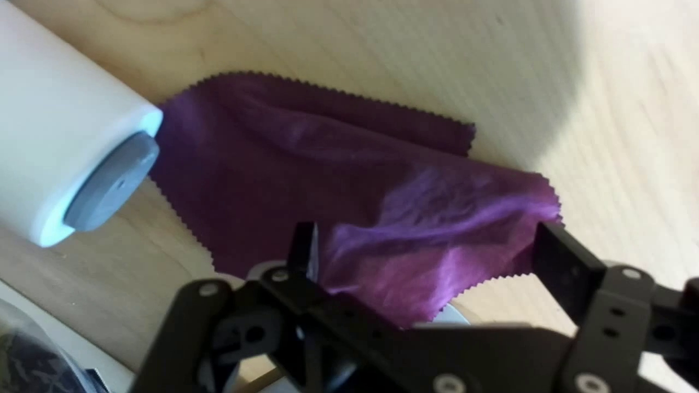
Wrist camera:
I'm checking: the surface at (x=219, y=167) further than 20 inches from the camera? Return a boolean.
false

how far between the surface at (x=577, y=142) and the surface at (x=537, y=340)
4.4 inches

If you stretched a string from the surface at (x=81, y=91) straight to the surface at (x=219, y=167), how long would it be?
2.4 inches

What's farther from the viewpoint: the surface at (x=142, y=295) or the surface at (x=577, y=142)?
the surface at (x=142, y=295)

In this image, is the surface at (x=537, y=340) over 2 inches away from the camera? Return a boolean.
true

